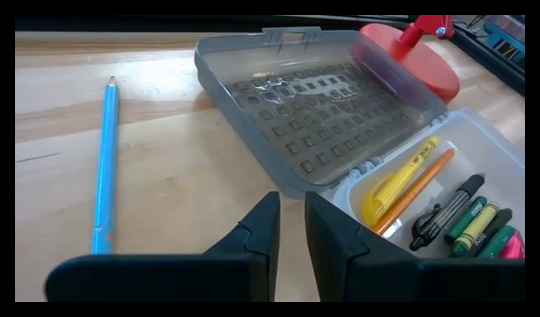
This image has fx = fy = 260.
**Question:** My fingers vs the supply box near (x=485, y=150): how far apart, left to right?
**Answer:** right: 7.4 inches

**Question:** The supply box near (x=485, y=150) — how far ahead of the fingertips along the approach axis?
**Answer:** about 5.1 inches

